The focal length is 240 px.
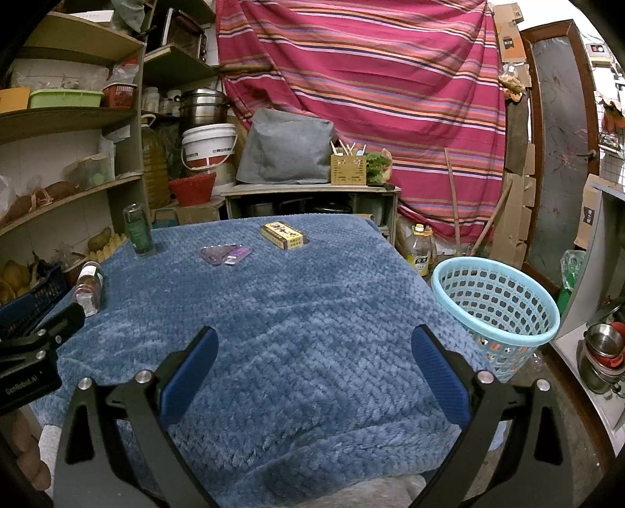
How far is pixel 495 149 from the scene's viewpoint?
1.182 meters

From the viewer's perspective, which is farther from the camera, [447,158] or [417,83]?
[447,158]

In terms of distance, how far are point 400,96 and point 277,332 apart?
4.698ft

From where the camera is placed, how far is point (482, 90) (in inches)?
40.15

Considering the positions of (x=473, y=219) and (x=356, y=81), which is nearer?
(x=356, y=81)

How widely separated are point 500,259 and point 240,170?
6.233 feet

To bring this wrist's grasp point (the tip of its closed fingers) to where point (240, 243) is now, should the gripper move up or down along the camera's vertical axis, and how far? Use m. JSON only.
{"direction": "up", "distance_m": 0.067}

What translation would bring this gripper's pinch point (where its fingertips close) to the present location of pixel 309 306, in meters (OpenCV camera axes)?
(-0.006, 0.027, 0.178)

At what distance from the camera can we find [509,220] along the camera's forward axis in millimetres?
1328

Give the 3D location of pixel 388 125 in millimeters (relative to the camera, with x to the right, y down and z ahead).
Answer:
(427, -751, 1180)

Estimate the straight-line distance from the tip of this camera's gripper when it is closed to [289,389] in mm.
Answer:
103

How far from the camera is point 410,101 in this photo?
112.0 cm

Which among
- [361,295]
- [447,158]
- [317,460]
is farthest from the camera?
[447,158]

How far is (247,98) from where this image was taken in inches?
45.05

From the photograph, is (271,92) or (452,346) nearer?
(452,346)

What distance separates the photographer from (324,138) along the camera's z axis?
0.952 m

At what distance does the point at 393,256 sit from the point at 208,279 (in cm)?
33.3

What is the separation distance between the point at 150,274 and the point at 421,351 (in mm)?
487

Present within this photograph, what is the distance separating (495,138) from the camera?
3.768 ft

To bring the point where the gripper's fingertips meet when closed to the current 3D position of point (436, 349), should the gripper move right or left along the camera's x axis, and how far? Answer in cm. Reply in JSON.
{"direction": "right", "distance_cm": 4.8}

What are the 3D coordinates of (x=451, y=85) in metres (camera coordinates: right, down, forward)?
(0.870, -1.083, 1.042)

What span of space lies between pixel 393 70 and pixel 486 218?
1.171m

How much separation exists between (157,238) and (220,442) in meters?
0.599

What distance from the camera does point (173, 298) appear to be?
330mm

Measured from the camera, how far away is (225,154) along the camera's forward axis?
3.572 ft

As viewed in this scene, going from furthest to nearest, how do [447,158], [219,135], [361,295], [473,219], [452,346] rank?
[473,219] > [447,158] > [219,135] > [361,295] > [452,346]

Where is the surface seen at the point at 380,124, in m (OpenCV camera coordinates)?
(0.379, -0.751, 1.177)
